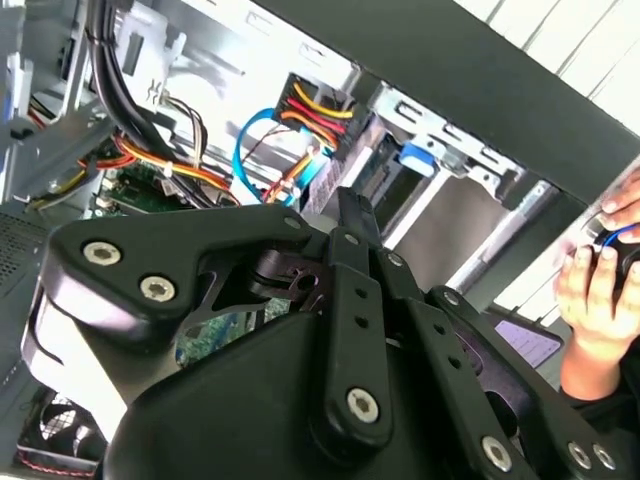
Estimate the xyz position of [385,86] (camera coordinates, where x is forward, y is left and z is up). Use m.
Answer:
(0.161, -0.027, 0.062)

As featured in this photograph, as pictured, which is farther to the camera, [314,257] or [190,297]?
[314,257]

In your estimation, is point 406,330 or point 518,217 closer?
point 406,330

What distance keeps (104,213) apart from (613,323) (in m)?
0.50

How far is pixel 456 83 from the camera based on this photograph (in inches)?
6.19

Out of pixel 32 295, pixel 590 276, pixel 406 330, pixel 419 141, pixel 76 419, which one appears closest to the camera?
pixel 406 330

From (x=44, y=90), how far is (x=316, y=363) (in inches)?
13.51

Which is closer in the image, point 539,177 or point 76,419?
point 539,177

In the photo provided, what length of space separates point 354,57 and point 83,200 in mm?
314

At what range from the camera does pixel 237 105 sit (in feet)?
1.07

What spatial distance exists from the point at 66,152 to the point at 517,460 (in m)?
0.27

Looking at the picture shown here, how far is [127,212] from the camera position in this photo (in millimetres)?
344

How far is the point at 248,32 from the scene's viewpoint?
0.15m

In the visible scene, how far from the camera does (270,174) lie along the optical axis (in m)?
0.36

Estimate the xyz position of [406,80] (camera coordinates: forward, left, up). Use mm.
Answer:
(156, -35, 62)

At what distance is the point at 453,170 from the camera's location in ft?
0.65

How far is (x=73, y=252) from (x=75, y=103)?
0.20 m

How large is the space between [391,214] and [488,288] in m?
0.07

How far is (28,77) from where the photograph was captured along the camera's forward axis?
0.511 ft

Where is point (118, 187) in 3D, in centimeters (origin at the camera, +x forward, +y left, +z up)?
(32.6, 16.7, 4.2)

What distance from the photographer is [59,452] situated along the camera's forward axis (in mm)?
319

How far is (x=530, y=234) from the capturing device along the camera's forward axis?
0.20 metres

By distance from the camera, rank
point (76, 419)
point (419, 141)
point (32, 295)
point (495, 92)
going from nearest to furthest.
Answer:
point (495, 92), point (419, 141), point (32, 295), point (76, 419)
